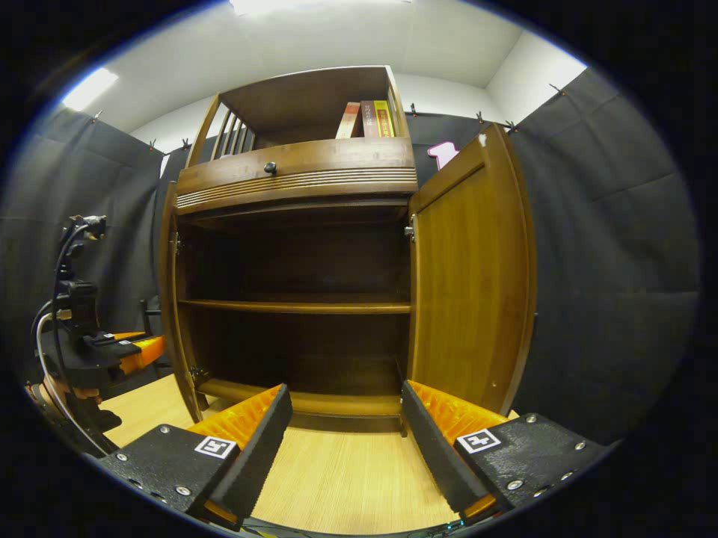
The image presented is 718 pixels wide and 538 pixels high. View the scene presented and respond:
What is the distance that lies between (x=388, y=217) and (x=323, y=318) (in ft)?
1.462

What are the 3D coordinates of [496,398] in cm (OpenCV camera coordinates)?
(12.2, 12.3, 15.1)

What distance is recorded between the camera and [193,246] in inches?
20.61

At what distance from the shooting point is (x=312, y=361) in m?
0.767

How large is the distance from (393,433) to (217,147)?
1.073 meters

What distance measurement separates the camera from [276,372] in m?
0.650

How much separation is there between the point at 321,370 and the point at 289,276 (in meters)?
0.377

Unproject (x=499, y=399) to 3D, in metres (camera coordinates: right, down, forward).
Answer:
(0.123, 0.122, 0.147)

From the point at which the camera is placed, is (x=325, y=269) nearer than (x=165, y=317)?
No

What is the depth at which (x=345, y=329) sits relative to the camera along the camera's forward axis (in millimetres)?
796

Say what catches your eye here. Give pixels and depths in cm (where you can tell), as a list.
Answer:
- light wooden floor (342, 471)
- brown wooden shoe cabinet (298, 175): 43.2 cm

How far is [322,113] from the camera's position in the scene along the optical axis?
2.471ft

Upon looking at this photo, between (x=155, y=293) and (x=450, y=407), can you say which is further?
(x=155, y=293)

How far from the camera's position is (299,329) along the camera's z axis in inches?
31.54

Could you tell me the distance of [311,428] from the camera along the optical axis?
471 mm

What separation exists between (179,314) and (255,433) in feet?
1.756

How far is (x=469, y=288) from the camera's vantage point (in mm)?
228

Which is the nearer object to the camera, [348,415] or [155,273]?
[348,415]
